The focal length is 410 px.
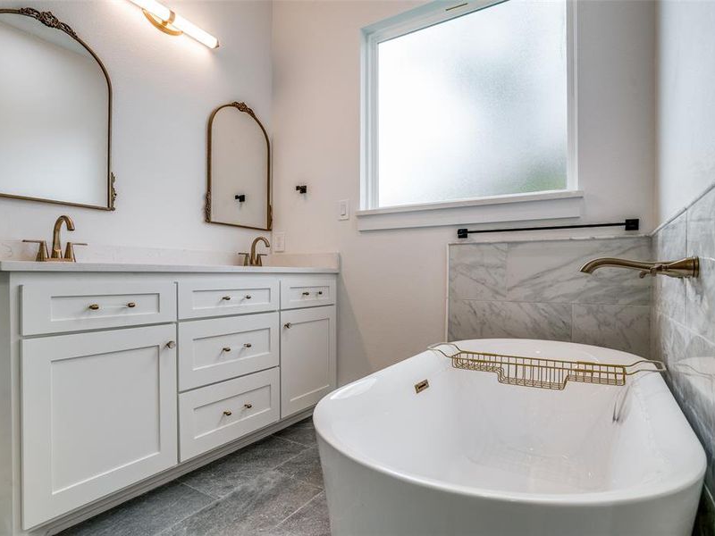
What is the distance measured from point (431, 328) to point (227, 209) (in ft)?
4.26

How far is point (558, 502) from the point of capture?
501 millimetres

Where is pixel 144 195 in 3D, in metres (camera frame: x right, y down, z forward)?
(-1.00, -0.34, 1.90)

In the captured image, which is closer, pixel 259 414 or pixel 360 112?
pixel 259 414

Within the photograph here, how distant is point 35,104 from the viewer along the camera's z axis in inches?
59.6

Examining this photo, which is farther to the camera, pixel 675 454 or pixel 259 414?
pixel 259 414

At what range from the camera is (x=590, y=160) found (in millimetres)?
1788

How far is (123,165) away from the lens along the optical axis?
5.97 ft

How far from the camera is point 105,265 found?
1.25 meters

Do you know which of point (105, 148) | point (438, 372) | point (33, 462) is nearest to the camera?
point (33, 462)

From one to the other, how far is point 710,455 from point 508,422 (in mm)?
740

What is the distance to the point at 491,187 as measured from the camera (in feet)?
6.82

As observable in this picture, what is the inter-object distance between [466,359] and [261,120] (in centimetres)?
191

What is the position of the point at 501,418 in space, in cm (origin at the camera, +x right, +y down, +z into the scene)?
(51, 54, 149)

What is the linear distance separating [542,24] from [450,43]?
17.5 inches

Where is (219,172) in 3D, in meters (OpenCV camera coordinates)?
(-0.77, -0.53, 2.26)

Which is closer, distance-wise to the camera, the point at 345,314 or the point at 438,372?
the point at 438,372

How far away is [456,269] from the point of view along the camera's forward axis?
80.1 inches

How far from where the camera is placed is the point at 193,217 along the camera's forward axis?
2132 mm

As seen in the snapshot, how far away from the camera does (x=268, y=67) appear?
2.63 metres

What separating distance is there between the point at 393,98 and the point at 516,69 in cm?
66

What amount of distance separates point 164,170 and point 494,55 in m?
1.73

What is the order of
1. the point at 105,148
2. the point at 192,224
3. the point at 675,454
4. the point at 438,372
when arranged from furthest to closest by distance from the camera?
the point at 192,224
the point at 105,148
the point at 438,372
the point at 675,454
